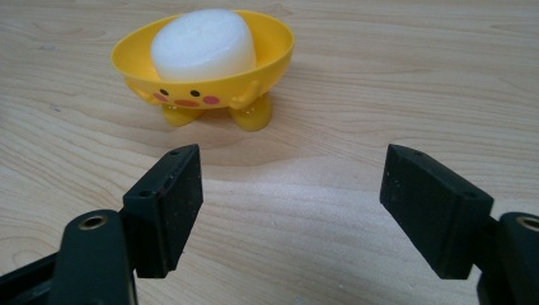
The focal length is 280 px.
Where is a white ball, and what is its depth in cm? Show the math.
Location: (202, 48)
Endpoints: (152, 52), (250, 38)
Size in pixels = √((250 - 152)² + (52 - 38)²) = 99 px
Real size ≈ 6.1 cm
Depth = focal length · real size / size in pixels = 280 · 6.1 / 99 = 17.3 cm
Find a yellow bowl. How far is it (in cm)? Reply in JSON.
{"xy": [237, 92], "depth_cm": 16.3}
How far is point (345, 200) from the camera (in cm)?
16.1
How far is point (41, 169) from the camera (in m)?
0.22
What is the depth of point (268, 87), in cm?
16.9
